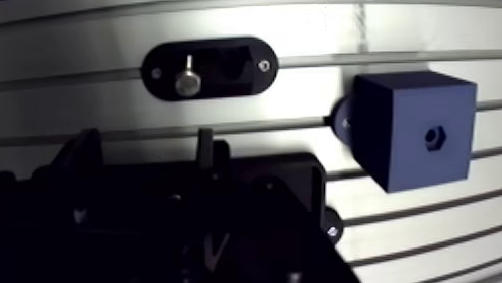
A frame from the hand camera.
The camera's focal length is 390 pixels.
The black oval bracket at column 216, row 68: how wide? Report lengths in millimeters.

44 millimeters

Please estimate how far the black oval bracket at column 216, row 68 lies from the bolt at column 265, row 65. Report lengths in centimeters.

3.8 centimeters

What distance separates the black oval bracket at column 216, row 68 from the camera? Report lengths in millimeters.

285 millimeters

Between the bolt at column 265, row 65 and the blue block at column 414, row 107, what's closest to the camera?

the blue block

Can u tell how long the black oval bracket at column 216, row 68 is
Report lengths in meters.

0.103 meters

